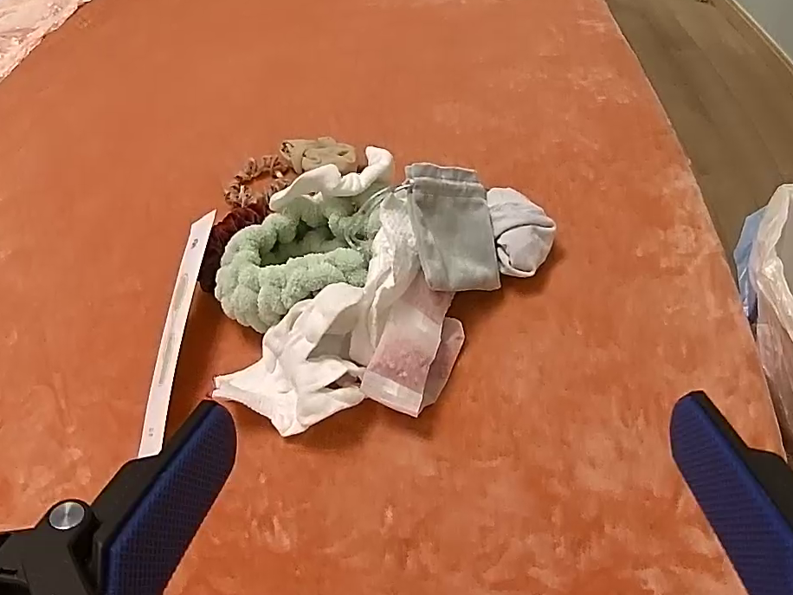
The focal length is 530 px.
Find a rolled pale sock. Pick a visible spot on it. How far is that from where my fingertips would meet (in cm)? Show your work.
Where the fingertips would meet: pixel (448, 381), depth ≈ 13.1 cm
Rolled pale sock: pixel (520, 236), depth ≈ 40.1 cm
Forward = object depth - fingertip depth = 40.1 - 13.1 = 27.0 cm
Right of the fingertips ≈ 5.4 cm
Down from the fingertips ≈ -4.0 cm
Straight-line distance = √(forward² + right² + down²) = √(27.0² + 5.4² + (-4.0)²) = 27.8 cm
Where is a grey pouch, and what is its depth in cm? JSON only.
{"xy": [453, 236], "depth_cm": 39.3}
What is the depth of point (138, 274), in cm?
47.0
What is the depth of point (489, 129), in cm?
55.0
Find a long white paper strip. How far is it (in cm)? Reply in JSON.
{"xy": [173, 321], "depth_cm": 39.3}
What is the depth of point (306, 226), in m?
0.446
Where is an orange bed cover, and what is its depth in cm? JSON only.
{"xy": [412, 45], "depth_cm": 69.9}
